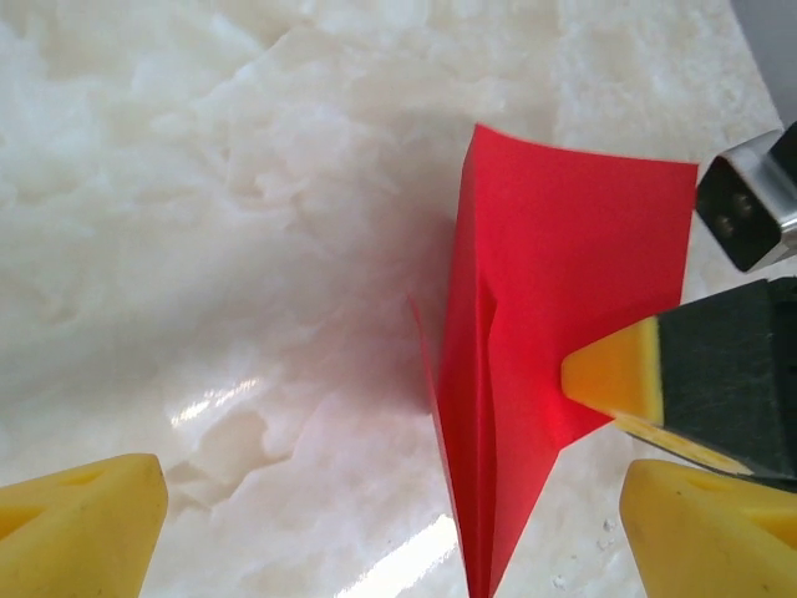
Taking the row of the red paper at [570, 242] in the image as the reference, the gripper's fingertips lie below it.
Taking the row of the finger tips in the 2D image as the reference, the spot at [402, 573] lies below it.
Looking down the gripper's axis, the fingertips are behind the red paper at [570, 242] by 121 mm.
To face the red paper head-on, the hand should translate 72 mm to the right and 7 mm up.
